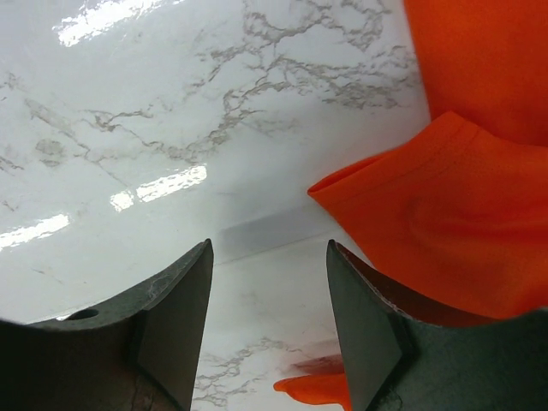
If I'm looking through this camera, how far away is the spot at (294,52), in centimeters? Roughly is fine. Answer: Around 13 cm.
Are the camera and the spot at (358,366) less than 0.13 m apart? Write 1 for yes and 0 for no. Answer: 1
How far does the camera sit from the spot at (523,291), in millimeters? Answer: Around 129 mm.
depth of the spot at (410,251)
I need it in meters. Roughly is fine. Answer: Around 0.15 m.
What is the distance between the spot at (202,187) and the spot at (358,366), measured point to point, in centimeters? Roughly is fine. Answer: Around 10 cm.
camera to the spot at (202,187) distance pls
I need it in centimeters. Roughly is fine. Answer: Around 15 cm.
